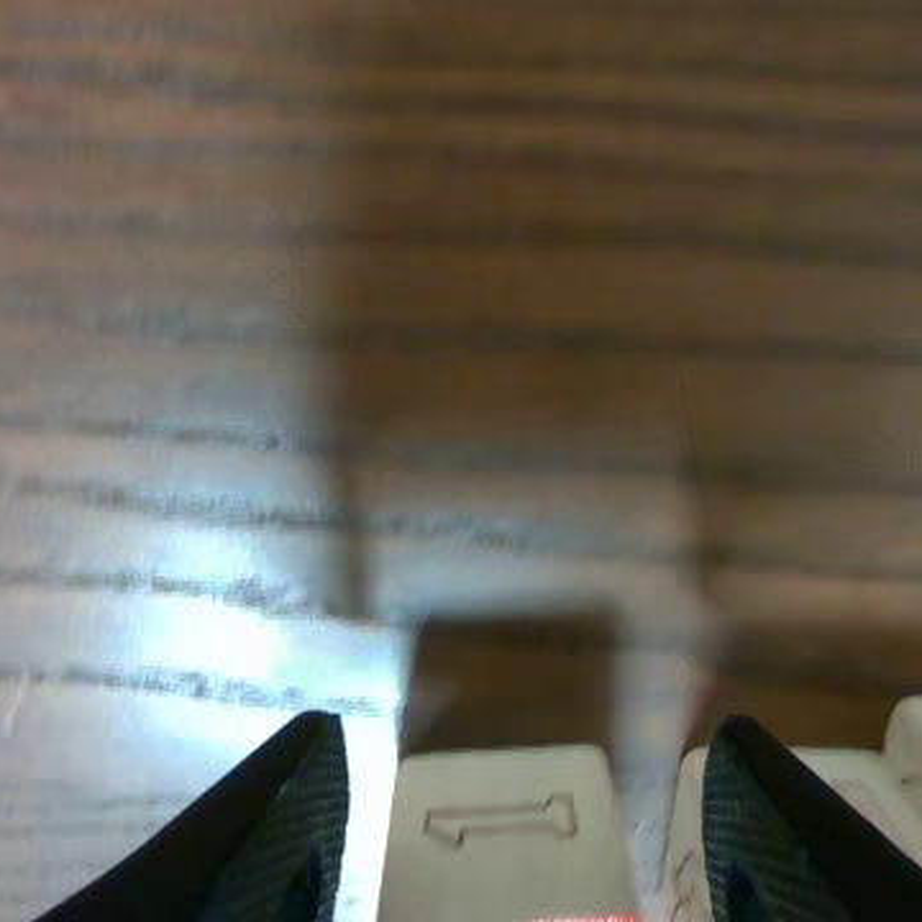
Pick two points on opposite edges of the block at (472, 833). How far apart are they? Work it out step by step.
Physical size ≈ 2.8 cm
Opposite edges: (390, 833), (623, 833)
Apparent size = 623 − 390 = 233 px
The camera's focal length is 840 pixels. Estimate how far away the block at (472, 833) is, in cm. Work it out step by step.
Distance = focal length × physical size ÷ apparent size = 840 × 2.8 ÷ 233 = 10.1 cm
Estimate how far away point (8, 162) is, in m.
0.090
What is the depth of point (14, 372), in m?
0.097
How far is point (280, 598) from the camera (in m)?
0.108
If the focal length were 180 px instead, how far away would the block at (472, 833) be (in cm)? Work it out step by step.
Distance = focal length × physical size ÷ apparent size = 180 × 2.8 ÷ 233 = 2.2 cm
